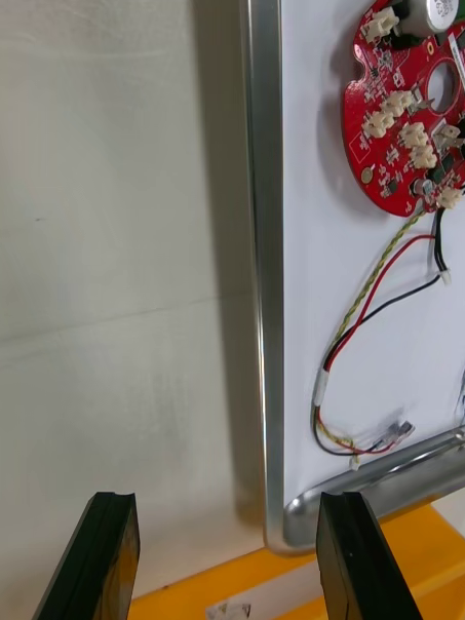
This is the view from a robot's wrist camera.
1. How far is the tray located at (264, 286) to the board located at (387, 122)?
approximately 7.5 centimeters
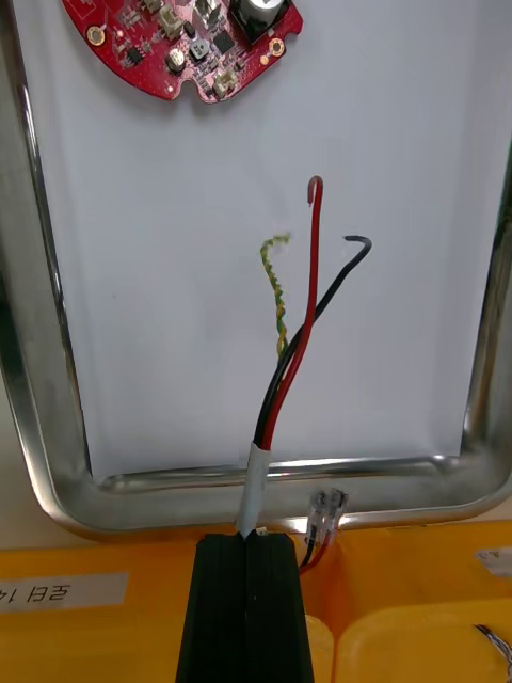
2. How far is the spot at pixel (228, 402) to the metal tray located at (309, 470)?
approximately 6.4 centimeters
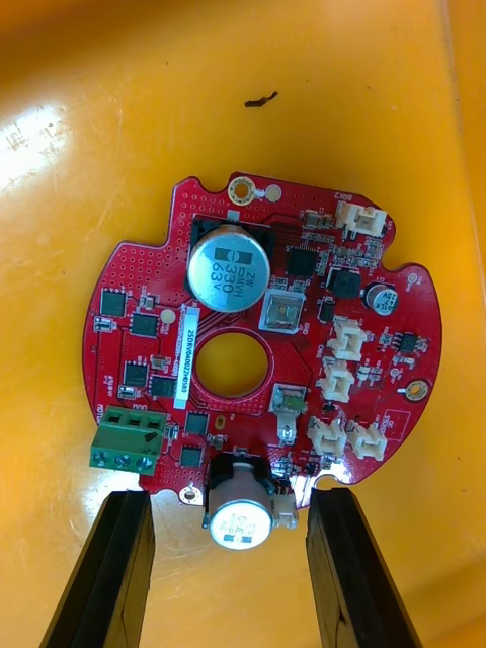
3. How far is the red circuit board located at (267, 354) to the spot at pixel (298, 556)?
approximately 9.0 centimeters
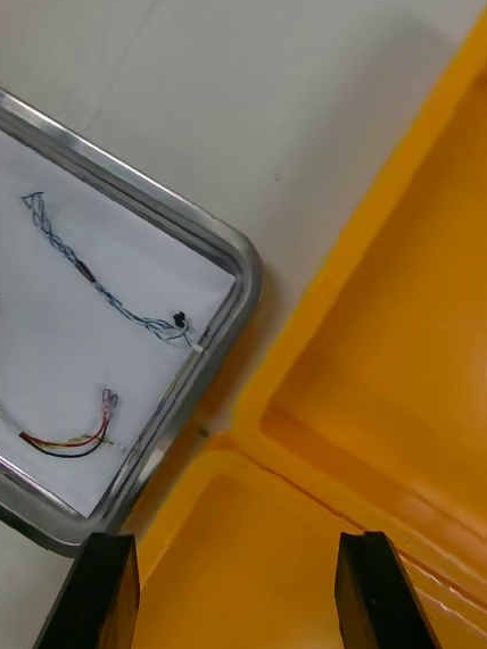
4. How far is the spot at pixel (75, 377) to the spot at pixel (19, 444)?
approximately 6.9 centimeters
